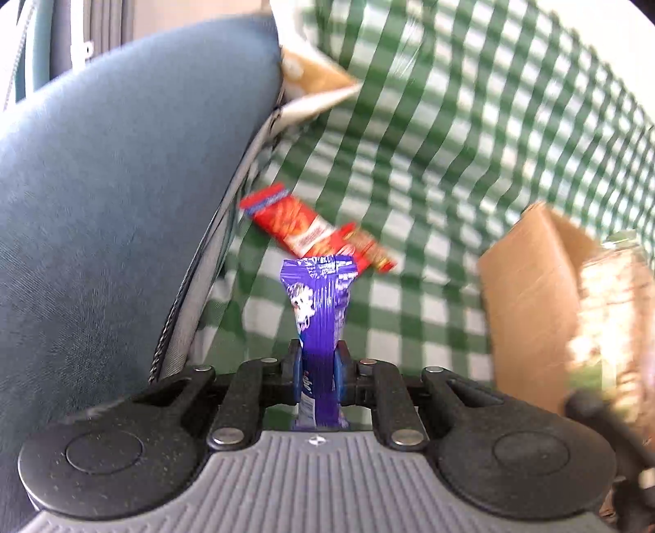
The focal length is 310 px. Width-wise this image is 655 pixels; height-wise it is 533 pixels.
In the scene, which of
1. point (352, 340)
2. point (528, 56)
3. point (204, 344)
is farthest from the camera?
point (528, 56)

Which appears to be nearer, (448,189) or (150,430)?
(150,430)

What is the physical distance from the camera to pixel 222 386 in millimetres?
87

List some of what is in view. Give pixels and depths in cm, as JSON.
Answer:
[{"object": "purple chocolate bar", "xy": [319, 303], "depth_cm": 13.5}, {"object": "blue cushion", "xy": [122, 197], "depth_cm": 12.2}, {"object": "green-checked cloth", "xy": [450, 172], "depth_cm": 47.0}]

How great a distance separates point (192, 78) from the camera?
0.184m

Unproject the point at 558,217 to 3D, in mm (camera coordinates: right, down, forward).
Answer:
(302, -71, 291)

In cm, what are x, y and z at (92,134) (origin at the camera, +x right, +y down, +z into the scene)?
(-11.5, -7.1, 11.0)

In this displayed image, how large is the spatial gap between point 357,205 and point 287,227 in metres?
0.104

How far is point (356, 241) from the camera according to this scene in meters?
0.331

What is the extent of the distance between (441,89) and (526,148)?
0.217 m

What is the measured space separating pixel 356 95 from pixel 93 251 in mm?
417

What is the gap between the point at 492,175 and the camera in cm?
44.7

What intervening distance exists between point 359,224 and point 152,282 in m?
0.255

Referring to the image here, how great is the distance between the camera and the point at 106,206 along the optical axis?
0.370ft

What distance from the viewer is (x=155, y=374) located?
17.7cm

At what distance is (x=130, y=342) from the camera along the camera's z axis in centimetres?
13.3

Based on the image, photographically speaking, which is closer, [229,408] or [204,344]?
[229,408]

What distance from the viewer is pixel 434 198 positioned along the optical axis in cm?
44.3
